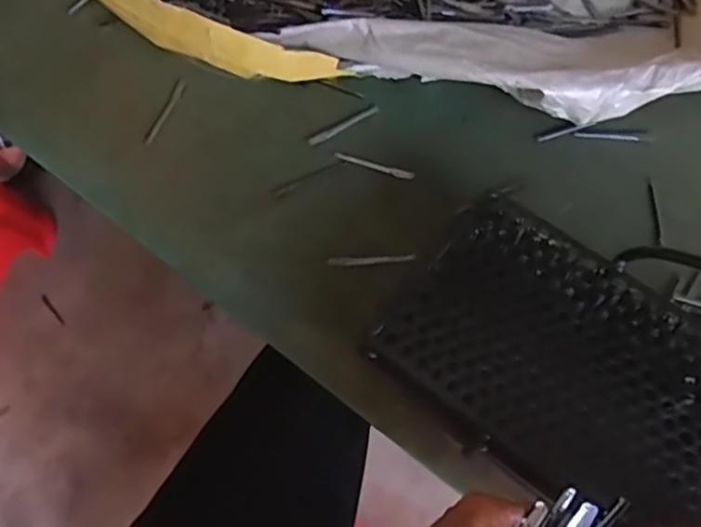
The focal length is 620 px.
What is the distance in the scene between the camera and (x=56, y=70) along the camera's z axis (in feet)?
1.846

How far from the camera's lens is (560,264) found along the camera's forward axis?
0.396 m

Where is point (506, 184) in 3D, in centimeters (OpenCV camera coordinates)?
(12.2, -6.2, 48.9)

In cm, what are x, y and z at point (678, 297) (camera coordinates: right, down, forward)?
(24.6, 2.5, 46.8)

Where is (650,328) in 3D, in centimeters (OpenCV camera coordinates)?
(18.3, 3.9, 38.1)

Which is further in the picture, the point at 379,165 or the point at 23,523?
the point at 23,523

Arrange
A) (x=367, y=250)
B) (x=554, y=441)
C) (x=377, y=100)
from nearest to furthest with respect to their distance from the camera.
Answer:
(x=554, y=441) < (x=367, y=250) < (x=377, y=100)

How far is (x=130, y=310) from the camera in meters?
1.076

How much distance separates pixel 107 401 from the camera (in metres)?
1.061

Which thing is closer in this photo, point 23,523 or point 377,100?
point 377,100

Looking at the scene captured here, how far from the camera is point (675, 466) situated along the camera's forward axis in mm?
355

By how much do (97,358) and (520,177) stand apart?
0.840m

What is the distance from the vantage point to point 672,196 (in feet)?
1.627

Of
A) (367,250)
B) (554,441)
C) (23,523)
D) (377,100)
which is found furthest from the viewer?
(23,523)

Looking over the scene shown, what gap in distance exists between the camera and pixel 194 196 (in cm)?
51.3

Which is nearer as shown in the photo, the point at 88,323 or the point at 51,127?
the point at 51,127

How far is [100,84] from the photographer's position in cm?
56.2

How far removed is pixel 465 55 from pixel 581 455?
0.996 feet

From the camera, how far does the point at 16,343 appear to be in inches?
42.73

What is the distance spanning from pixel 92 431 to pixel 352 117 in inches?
31.02

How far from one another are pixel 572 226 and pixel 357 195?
0.552 feet

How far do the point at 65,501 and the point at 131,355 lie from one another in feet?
0.827

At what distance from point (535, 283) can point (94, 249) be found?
0.926m
